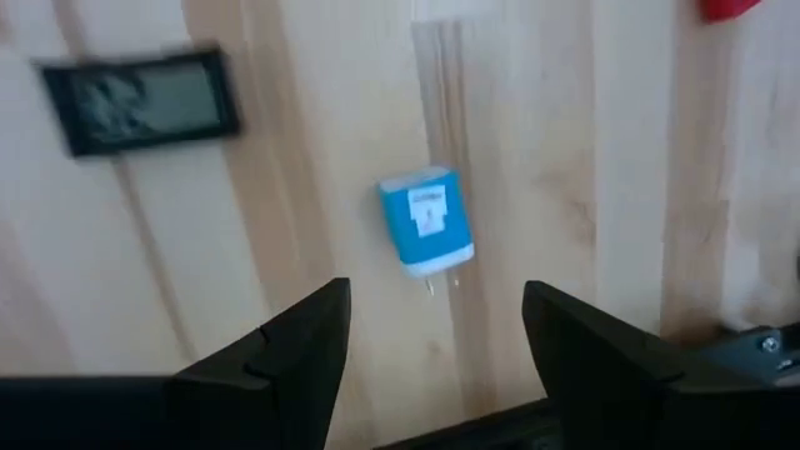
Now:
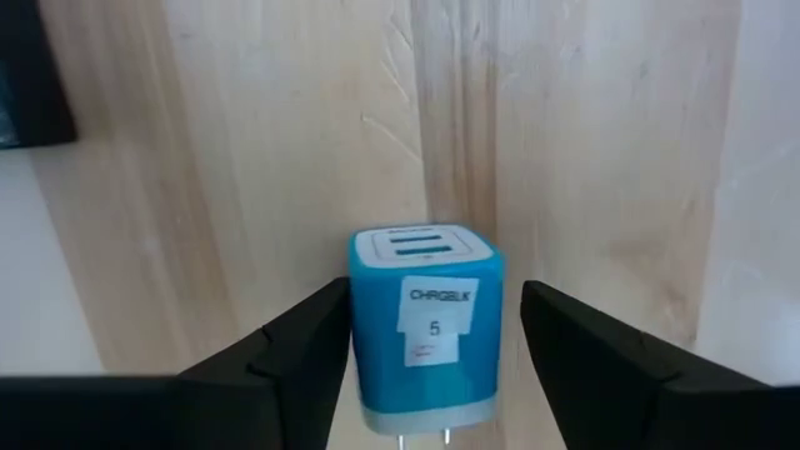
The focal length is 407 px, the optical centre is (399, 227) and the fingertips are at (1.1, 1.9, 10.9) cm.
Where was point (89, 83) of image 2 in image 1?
[252, 103]
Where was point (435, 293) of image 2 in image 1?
[424, 196]
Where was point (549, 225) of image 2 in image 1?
[499, 168]
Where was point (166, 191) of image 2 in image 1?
[291, 162]
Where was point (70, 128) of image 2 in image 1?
[244, 128]
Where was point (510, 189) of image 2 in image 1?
[476, 147]
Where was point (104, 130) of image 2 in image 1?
[259, 130]
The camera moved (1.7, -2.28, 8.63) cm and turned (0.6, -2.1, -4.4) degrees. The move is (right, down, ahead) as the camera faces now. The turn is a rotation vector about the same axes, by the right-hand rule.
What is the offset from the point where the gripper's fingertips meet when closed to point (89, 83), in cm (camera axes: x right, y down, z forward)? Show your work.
In image 1: (252, 103)
Lens distortion: small
Corrected for the turn = (252, 103) rotated by (-0.6, 2.1, 4.4) degrees = (279, 99)
Parallax in x = 279 − 89 = 190 px
Pixels from centre = 279 − 399 = -120 px
Depth = (focal length × move right − pixels from centre × move ahead) ÷ parallax = (407 × 1.7 − (-120) × 8.63) ÷ 190 = (691.9 − (-1035.6)) ÷ 190 = 1727.5 ÷ 190 = 9.1 cm
Right of the camera = (x − centre x) × depth ÷ focal length = (89 − 399) × 9.1 ÷ 407 = -6.9 cm
Down from the camera = (y − centre y) × depth ÷ focal length = (83 − 227) × 9.1 ÷ 407 = -3.2 cm
From the fingertips = (right, down, depth) − fingertips = (-6.9, -3.2, 9.1) − (1.1, 1.9, 10.9) = (-8.0, -5.1, -1.8) cm
Between the fingers? no
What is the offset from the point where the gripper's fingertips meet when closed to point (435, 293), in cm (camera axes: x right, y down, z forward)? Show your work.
In image 1: (424, 196)
Lens distortion: small
Corrected for the turn = (424, 196) rotated by (-0.6, 2.1, 4.4) degrees = (441, 203)
Parallax in y = 203 − 293 = -90 px
Pixels from centre = 203 − 227 = -24 px
Depth = (focal length × move down − pixels from centre × move ahead) ÷ parallax = (407 × (-2.28) − (-24) × 8.63) ÷ (-90) = (-927.96 − (-207.12)) ÷ (-90) = -720.84 ÷ (-90) = 8.0 cm
Right of the camera = (x − centre x) × depth ÷ focal length = (435 − 399) × 8.0 ÷ 407 = 0.7 cm
Down from the camera = (y − centre y) × depth ÷ focal length = (293 − 227) × 8.0 ÷ 407 = 1.3 cm
From the fingertips = (right, down, depth) − fingertips = (0.7, 1.3, 8.0) − (1.1, 1.9, 10.9) = (-0.4, -0.6, -2.9) cm
Between the fingers? maybe
